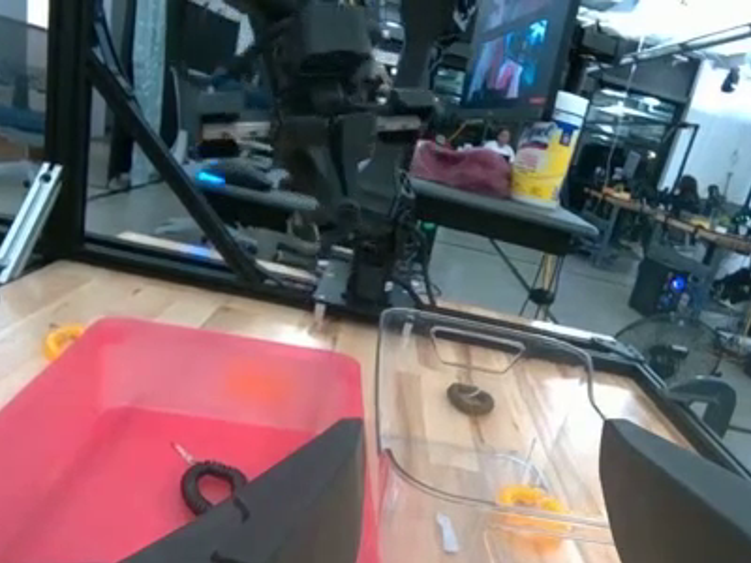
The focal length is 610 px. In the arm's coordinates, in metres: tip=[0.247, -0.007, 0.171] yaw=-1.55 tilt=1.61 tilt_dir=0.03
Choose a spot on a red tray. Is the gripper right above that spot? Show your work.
Red tray: at (53, 494)
Spot straight below the gripper: below the picture
Offset right in the picture: about -0.188 m
Offset up in the picture: about 0.203 m
Picture right, in the arm's axes = (cos(yaw), sin(yaw)) = (cos(-1.55), sin(-1.55)) = (0.021, -1.000)
Picture up, in the arm's axes = (-sin(yaw), cos(yaw)) = (1.000, 0.021)
Move = offset right * picture right + offset up * picture up = -0.188 * (0.021, -1.000) + 0.203 * (1.000, 0.021) = (0.199, 0.192) m
Target = tip + move = (0.247, -0.007) + (0.199, 0.192) = (0.446, 0.185) m
Length of the move = sqrt(0.199^2 + 0.192^2) = 0.277 m
Lined up (within 0.02 m)? 0.277 >= 0.02, so no
